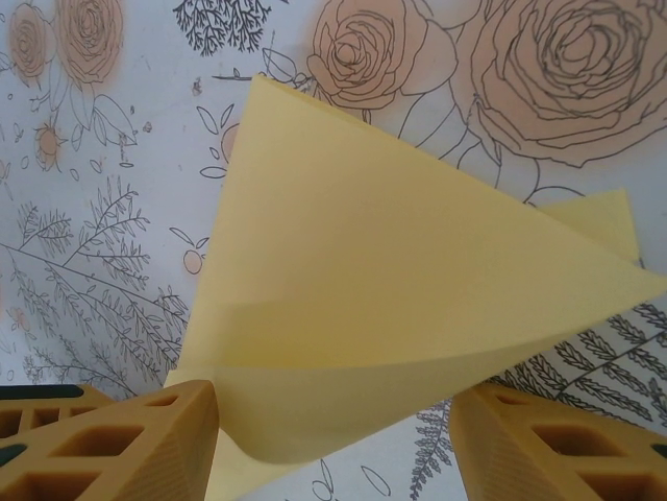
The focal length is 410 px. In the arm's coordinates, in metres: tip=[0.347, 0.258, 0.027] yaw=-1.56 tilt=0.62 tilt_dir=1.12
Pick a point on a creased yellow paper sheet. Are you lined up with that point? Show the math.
Creased yellow paper sheet: pixel (373, 282)
Going straight down, the gripper lands at: (348, 390)
Error right in the picture ≈ 0.004 m
Error up in the picture ≈ 0.026 m
Picture right, in the arm's axes = (cos(yaw), sin(yaw)) = (cos(-1.56), sin(-1.56)) = (0.011, -1.000)
Picture up, in the arm's axes = (-sin(yaw), cos(yaw)) = (1.000, 0.011)
Move = error right · picture right + error up · picture up = 0.004 · (0.011, -1.000) + 0.026 · (1.000, 0.011) = (0.026, -0.004) m
New position = tip + move = (0.347, 0.258) + (0.026, -0.004) = (0.373, 0.254) m
Length of the move = √(0.026² + (-0.004)²) = 0.026 m
Lined up (within 0.02 m)? 0.026 ≥ 0.02, so no
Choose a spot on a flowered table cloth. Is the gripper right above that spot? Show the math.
Flowered table cloth: pixel (538, 96)
Going straight down, the gripper lands at: (348, 390)
Error right in the picture ≈ 0.035 m
Error up in the picture ≈ 0.065 m
Picture right, in the arm's axes = (cos(yaw), sin(yaw)) = (cos(-1.56), sin(-1.56)) = (0.011, -1.000)
Picture up, in the arm's axes = (-sin(yaw), cos(yaw)) = (1.000, 0.011)
Move = error right · picture right + error up · picture up = 0.035 · (0.011, -1.000) + 0.065 · (1.000, 0.011) = (0.065, -0.034) m
New position = tip + move = (0.347, 0.258) + (0.065, -0.034) = (0.412, 0.224) m
Length of the move = √(0.065² + (-0.034)²) = 0.073 m
Lined up (within 0.02 m)? 0.073 ≥ 0.02, so no
